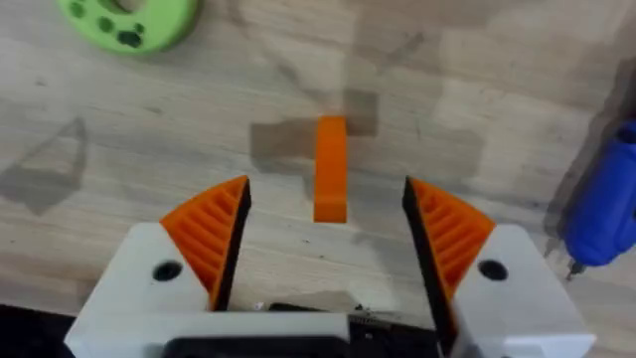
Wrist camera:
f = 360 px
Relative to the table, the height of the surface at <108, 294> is 8.1 in.
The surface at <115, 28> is 0.7 in above the table.
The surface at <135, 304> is 8.2 in above the table.
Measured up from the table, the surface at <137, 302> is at 8.2 in.
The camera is 10.8 in above the table.
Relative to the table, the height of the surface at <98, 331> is 8.5 in.
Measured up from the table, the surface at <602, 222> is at 1.4 in.
